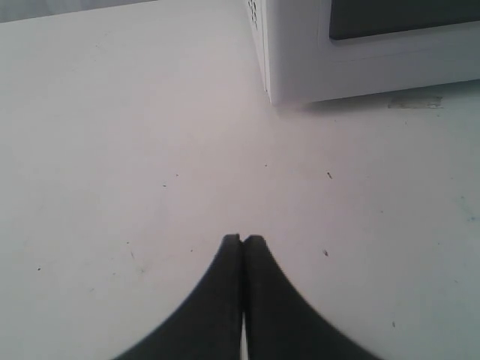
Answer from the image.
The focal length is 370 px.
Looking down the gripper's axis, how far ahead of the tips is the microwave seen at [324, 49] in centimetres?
23.9 cm.
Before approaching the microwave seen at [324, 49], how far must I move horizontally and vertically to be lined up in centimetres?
Right 7.3 cm and up 5.2 cm.
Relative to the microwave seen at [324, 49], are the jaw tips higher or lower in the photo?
Lower.
